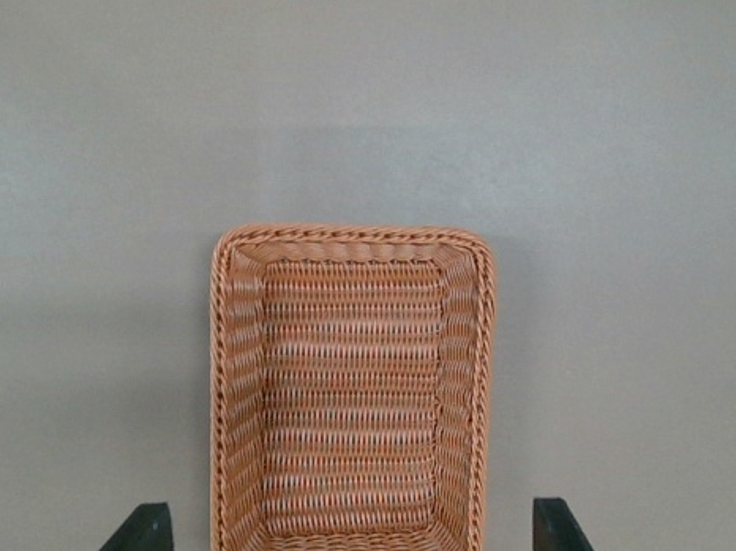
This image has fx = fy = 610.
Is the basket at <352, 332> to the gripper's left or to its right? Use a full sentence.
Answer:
Horizontally, the basket at <352, 332> is offset from the gripper to the left.
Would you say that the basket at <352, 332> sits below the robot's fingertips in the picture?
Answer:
No.
